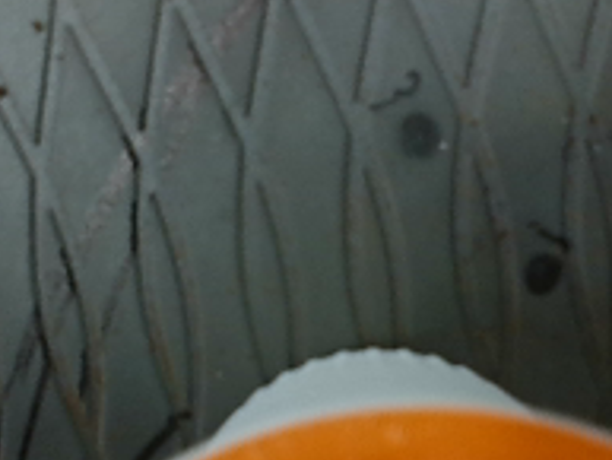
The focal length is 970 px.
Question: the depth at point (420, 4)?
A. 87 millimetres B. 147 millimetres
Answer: A

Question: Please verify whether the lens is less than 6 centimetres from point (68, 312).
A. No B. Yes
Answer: A

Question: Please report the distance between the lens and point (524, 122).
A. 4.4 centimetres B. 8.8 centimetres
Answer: B

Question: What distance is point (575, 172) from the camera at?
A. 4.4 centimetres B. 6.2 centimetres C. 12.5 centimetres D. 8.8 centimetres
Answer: D

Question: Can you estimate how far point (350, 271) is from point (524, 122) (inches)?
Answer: 0.8 inches

